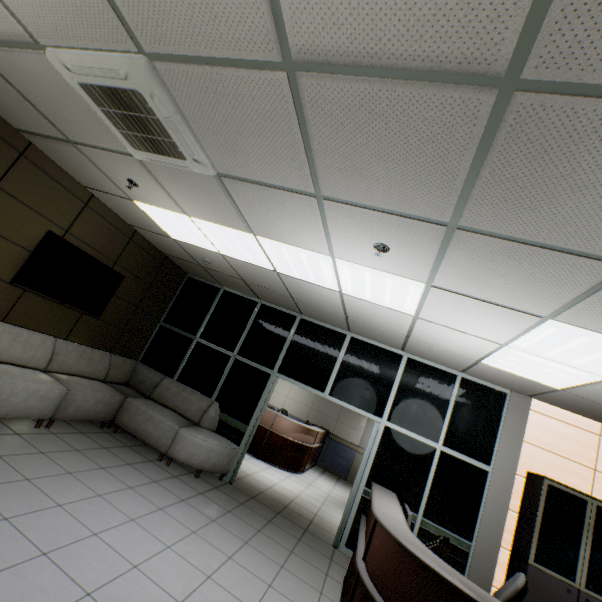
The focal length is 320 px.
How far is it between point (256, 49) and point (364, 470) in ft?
18.5

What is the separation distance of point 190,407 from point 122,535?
2.98 m

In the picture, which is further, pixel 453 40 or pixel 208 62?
pixel 208 62

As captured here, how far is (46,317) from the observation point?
4.83m

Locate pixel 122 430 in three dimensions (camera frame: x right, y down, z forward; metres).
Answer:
(-3.24, 2.34, 5.77)

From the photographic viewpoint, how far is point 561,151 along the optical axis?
4.78 feet

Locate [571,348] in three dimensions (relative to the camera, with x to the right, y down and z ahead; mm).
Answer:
(2597, 455, 3126)

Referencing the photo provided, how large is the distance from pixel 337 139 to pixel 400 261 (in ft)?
4.50

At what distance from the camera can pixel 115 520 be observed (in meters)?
3.22

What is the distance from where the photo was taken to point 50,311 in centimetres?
485

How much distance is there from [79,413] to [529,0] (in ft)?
20.5

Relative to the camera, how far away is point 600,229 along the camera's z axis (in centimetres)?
176

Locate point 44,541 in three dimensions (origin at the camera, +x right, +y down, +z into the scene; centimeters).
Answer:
(-206, 193, 256)

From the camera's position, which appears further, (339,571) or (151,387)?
(151,387)

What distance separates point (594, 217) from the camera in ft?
5.59

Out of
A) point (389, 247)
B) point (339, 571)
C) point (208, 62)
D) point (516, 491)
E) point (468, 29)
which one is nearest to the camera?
point (468, 29)

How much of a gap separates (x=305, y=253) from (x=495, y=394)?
4.15m

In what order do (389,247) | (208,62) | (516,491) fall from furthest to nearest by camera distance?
(516,491) → (389,247) → (208,62)

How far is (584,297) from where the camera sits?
2362 millimetres

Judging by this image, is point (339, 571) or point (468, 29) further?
point (339, 571)

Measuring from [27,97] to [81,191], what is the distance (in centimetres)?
189

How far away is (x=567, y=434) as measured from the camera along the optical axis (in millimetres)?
4950

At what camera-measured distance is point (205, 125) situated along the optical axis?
2.29 meters
